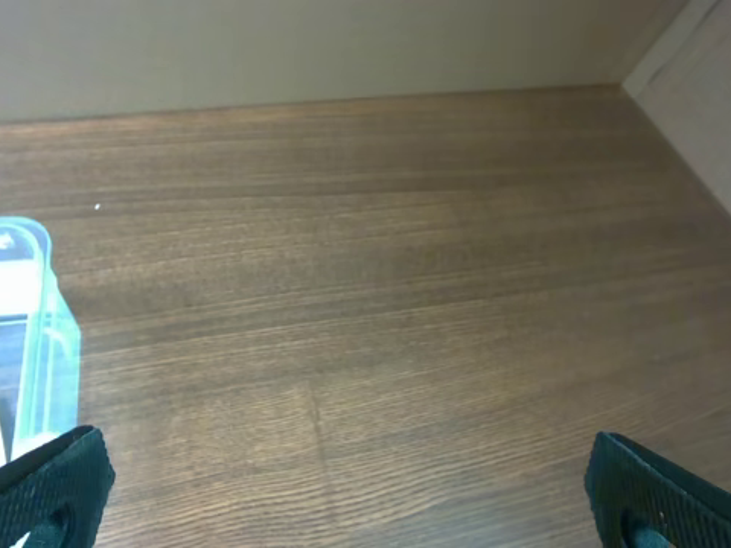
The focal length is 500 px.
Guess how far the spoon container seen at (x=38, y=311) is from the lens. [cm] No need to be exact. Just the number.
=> 23
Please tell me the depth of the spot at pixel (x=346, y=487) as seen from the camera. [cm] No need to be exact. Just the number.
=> 31
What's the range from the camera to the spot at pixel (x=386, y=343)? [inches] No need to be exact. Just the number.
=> 15
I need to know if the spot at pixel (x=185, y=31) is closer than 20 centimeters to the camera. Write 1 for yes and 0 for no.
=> 0
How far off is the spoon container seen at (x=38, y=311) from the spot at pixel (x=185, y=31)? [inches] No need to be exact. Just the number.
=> 11
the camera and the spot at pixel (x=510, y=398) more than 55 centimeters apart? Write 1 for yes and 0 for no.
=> 0
